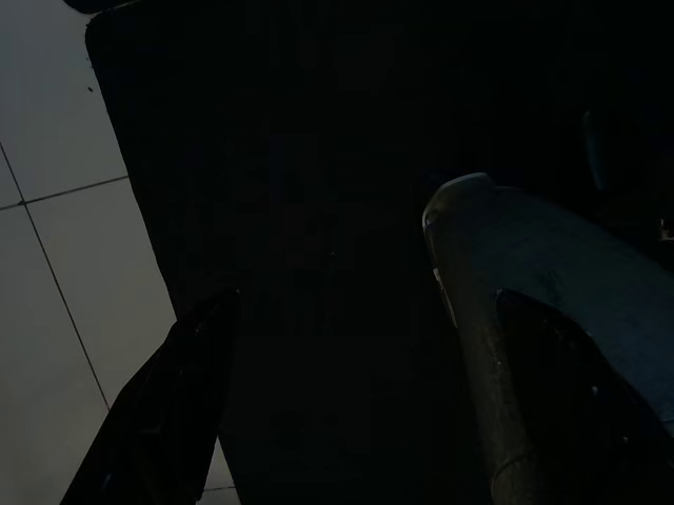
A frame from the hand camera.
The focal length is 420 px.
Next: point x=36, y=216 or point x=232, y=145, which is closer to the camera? Measured from the camera, the closer of point x=36, y=216 and point x=232, y=145 is point x=232, y=145.
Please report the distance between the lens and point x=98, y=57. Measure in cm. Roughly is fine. The distance from the camera to point x=98, y=57 is 56 cm.
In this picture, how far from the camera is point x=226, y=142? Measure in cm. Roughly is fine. Measured from the camera, point x=226, y=142 is 54 cm away.
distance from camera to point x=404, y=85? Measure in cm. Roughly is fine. From the look of it, point x=404, y=85 is 51 cm from the camera.
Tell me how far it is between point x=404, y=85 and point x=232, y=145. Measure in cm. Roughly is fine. The Euclidean distance from point x=404, y=85 to point x=232, y=145 measures 23 cm.
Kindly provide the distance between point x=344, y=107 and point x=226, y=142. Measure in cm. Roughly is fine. Point x=226, y=142 lies at a distance from point x=344, y=107 of about 16 cm.
